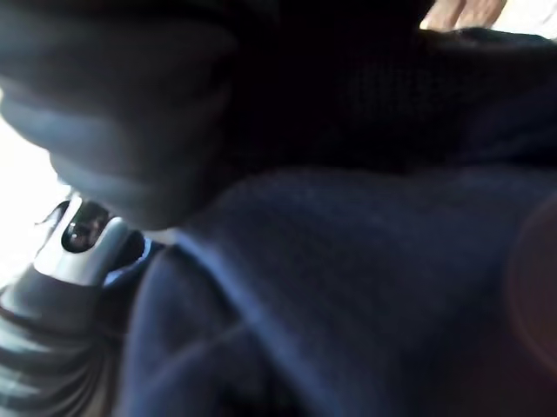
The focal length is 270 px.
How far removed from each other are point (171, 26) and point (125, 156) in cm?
3.1

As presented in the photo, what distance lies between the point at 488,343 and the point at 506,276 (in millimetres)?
23

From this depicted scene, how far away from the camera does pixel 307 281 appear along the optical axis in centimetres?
9.6

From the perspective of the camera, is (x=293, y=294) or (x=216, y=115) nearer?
(x=216, y=115)

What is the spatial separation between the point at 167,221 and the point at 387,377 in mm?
81

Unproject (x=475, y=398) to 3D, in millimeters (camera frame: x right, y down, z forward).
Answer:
(56, 47, 72)

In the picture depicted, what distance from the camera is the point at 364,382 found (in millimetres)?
79

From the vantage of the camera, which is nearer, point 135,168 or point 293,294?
point 135,168

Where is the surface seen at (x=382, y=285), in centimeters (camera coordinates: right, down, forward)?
(3.9, 2.1, 9.2)

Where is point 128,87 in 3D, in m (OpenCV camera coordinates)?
(-0.029, -0.028, 0.058)

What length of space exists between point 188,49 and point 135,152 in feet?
0.089

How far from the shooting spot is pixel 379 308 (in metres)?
0.088

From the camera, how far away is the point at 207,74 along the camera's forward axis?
0.213ft

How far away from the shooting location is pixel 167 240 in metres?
0.098

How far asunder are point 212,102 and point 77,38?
0.030m

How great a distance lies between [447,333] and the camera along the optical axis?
83 millimetres

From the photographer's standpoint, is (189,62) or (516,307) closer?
(189,62)

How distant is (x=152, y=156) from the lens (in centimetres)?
7.2

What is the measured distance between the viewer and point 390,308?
88 millimetres

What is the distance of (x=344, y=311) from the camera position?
0.089m

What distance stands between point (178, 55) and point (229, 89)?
0.019 m
